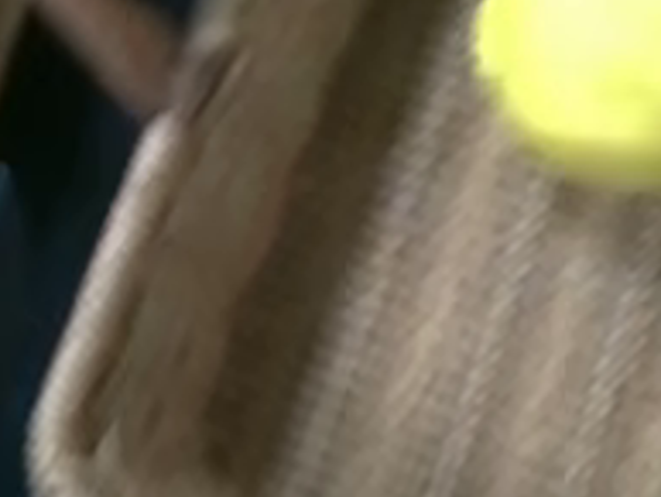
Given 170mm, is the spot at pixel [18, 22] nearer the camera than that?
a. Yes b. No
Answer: b
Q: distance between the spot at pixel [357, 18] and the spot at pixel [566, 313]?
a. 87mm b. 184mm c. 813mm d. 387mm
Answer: a
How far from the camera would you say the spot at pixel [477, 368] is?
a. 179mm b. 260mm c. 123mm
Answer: b
